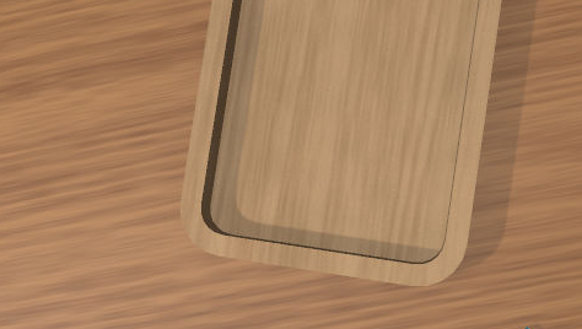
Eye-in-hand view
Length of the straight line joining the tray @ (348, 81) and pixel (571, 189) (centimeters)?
About 9.1 centimetres.
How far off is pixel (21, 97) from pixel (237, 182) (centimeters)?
Close to 9.4 centimetres.
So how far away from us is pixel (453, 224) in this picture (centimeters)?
It's about 21.6 centimetres away.
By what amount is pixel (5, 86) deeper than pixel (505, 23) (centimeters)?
Around 3.8 centimetres deeper.
